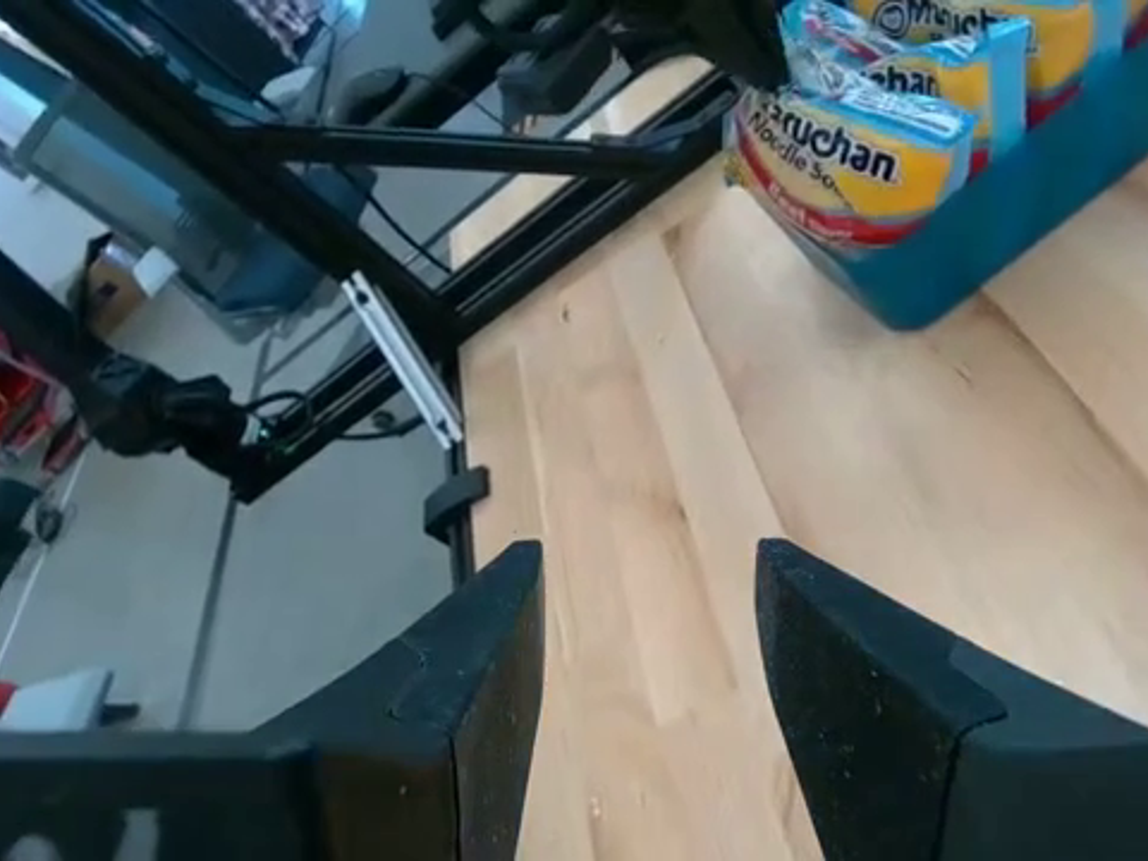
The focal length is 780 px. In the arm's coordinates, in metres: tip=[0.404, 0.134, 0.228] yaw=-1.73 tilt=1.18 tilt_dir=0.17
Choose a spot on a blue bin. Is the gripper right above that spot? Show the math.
Blue bin: at (912, 278)
Spot straight below the gripper: below the image
Offset right in the image: about 0.034 m
Offset up in the image: about 0.231 m
Image right, in the arm's axes = (cos(yaw), sin(yaw)) = (cos(-1.73), sin(-1.73)) = (-0.159, -0.987)
Image up, in the arm's axes = (-sin(yaw), cos(yaw)) = (0.987, -0.159)
Move = offset right * image right + offset up * image up = 0.034 * (-0.159, -0.987) + 0.231 * (0.987, -0.159) = (0.223, -0.070) m
Goal = tip + move = (0.404, 0.134) + (0.223, -0.070) = (0.627, 0.064) m
Distance to move = sqrt(0.223^2 + (-0.070)^2) = 0.234 m
Lined up (within 0.02 m)? 0.234 >= 0.02, so no
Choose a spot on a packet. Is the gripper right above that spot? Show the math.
Packet: at (847, 156)
Spot straight below the gripper: below the image
Offset right in the image: about 0.034 m
Offset up in the image: about 0.243 m
Image right, in the arm's axes = (cos(yaw), sin(yaw)) = (cos(-1.73), sin(-1.73)) = (-0.159, -0.987)
Image up, in the arm's axes = (-sin(yaw), cos(yaw)) = (0.987, -0.159)
Move = offset right * image right + offset up * image up = 0.034 * (-0.159, -0.987) + 0.243 * (0.987, -0.159) = (0.234, -0.072) m
Goal = tip + move = (0.404, 0.134) + (0.234, -0.072) = (0.638, 0.062) m
Distance to move = sqrt(0.234^2 + (-0.072)^2) = 0.245 m
Lined up (within 0.02 m)? 0.245 >= 0.02, so no
